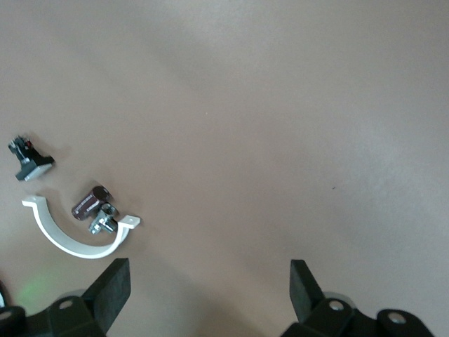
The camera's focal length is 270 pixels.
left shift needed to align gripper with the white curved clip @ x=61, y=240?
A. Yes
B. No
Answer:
A. Yes
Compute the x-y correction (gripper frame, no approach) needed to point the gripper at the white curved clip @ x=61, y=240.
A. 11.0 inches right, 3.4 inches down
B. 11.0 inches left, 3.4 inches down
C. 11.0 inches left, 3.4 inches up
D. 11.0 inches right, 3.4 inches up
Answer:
B. 11.0 inches left, 3.4 inches down
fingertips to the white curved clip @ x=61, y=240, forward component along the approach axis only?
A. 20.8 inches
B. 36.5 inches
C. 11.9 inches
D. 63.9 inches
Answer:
C. 11.9 inches
